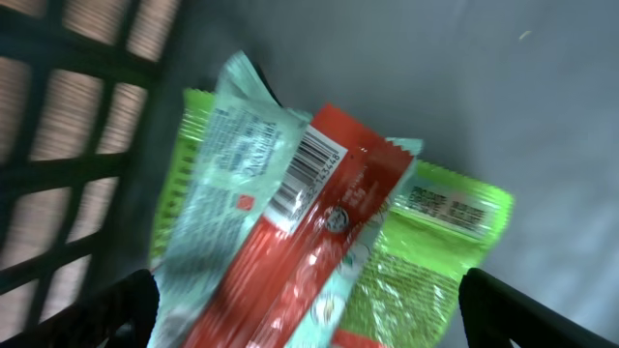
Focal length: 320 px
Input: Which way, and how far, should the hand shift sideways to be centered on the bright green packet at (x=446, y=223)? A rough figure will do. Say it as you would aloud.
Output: Right: six centimetres.
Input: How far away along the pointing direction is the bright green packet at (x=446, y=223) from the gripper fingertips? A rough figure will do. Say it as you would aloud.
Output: Four centimetres.
